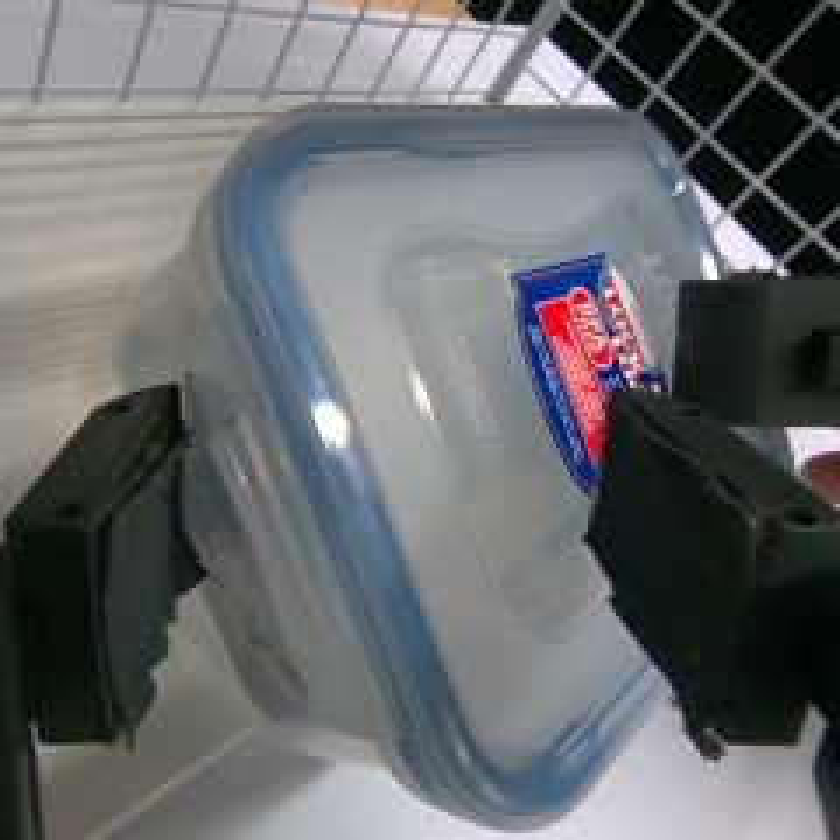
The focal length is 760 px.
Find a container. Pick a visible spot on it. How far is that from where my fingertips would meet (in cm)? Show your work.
Where the fingertips would meet: pixel (391, 463), depth ≈ 11.2 cm
Container: pixel (400, 316), depth ≈ 8.5 cm
Ahead = object depth - fingertip depth = 8.5 - 11.2 = -2.7 cm
Right of the fingertips ≈ -0.2 cm
Down from the fingertips ≈ -1.8 cm
Straight-line distance = √(ahead² + right² + down²) = √((-2.7)² + (-0.2)² + (-1.8)²) = 3.3 cm
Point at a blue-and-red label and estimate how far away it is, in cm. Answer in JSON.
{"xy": [582, 334], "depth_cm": 10.5}
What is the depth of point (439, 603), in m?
0.080
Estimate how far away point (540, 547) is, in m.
0.092
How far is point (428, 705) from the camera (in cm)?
7.7
